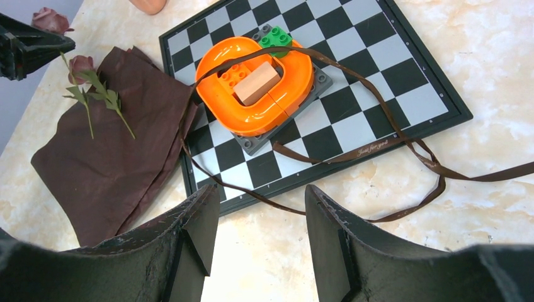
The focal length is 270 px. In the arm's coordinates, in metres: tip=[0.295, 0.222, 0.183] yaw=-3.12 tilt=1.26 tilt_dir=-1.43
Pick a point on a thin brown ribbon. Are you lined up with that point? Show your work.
Thin brown ribbon: pixel (364, 151)
Spot straight below the gripper: (316, 223)
Error right in the image ≈ 0.058 m
Error up in the image ≈ 0.063 m
Image right, in the arm's axes = (cos(yaw), sin(yaw)) = (cos(-3.12), sin(-3.12)) = (-1.000, -0.022)
Image up, in the arm's axes = (-sin(yaw), cos(yaw)) = (0.022, -1.000)
Move = error right * image right + error up * image up = 0.058 * (-1.000, -0.022) + 0.063 * (0.022, -1.000) = (-0.057, -0.064) m
Target = tip + move = (0.295, 0.222) + (-0.057, -0.064) = (0.238, 0.158) m
Length of the move = sqrt((-0.057)^2 + (-0.064)^2) = 0.086 m
Lined up (within 0.02 m)? 0.086 >= 0.02, so no
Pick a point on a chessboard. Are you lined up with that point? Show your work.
Chessboard: pixel (358, 31)
Spot straight below the gripper: (316, 223)
Error right in the image ≈ 0.071 m
Error up in the image ≈ 0.215 m
Image right, in the arm's axes = (cos(yaw), sin(yaw)) = (cos(-3.12), sin(-3.12)) = (-1.000, -0.022)
Image up, in the arm's axes = (-sin(yaw), cos(yaw)) = (0.022, -1.000)
Move = error right * image right + error up * image up = 0.071 * (-1.000, -0.022) + 0.215 * (0.022, -1.000) = (-0.066, -0.217) m
Target = tip + move = (0.295, 0.222) + (-0.066, -0.217) = (0.229, 0.005) m
Length of the move = sqrt((-0.066)^2 + (-0.217)^2) = 0.227 m
Lined up (within 0.02 m)? 0.227 >= 0.02, so no
